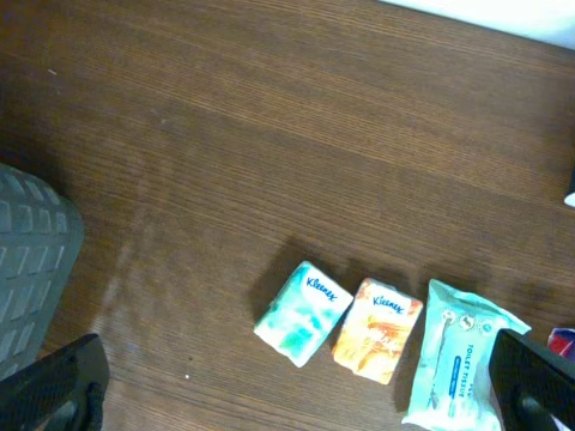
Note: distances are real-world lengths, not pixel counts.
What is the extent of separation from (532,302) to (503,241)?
6.0 cm

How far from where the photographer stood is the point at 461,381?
11.67 inches

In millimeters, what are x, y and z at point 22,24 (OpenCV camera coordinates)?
(-271, -196, 405)

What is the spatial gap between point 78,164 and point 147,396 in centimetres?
23.2

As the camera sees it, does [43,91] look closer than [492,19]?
No

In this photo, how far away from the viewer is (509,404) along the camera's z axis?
3.35 inches

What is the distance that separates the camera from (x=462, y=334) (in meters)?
0.303

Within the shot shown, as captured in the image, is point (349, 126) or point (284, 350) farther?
point (349, 126)

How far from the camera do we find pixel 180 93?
38.4 cm

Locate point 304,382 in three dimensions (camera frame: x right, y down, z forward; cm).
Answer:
(1.6, 15.1, 35.1)

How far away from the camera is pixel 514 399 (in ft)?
0.274

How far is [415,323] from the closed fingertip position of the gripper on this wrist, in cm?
25.6

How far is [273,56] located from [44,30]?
237 millimetres

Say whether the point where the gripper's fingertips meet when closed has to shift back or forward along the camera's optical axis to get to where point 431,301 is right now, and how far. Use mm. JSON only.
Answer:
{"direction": "forward", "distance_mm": 233}

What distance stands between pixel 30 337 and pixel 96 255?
3.36 inches

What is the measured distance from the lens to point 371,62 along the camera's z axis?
14.48 inches

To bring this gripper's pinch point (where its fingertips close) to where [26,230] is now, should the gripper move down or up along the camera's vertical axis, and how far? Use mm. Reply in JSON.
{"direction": "up", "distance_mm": 23}

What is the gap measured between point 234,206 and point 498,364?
30.0 centimetres

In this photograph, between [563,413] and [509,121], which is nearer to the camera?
[563,413]

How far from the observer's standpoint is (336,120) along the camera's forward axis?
1.204 feet

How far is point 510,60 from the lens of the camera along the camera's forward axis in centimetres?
35.5

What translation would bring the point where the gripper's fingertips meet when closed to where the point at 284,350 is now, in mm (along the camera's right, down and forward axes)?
(-5, 80, 232)

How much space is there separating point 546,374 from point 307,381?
1.000 ft

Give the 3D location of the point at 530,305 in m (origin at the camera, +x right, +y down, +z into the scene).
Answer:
(0.217, 0.081, 0.337)

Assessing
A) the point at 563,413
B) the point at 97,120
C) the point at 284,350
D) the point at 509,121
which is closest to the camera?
the point at 563,413

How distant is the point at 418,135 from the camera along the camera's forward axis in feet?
1.175

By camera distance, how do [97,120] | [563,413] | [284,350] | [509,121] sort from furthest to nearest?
1. [97,120]
2. [509,121]
3. [284,350]
4. [563,413]
